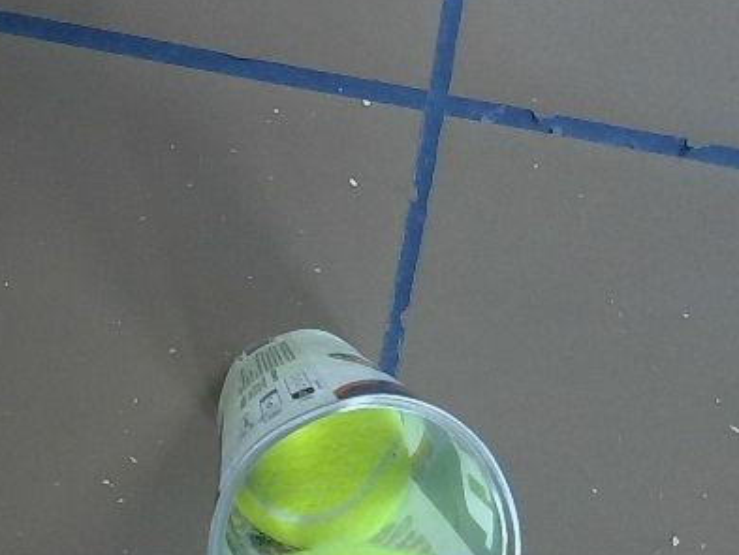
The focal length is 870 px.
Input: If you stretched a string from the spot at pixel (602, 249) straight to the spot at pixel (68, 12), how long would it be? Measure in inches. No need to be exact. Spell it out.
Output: Eleven inches.
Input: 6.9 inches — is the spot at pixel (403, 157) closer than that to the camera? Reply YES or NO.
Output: NO.
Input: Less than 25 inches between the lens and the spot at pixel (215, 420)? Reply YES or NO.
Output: YES.
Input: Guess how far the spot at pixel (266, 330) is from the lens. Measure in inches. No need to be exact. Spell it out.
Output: Sixteen inches.
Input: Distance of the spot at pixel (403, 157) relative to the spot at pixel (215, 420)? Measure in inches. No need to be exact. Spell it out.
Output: Six inches.
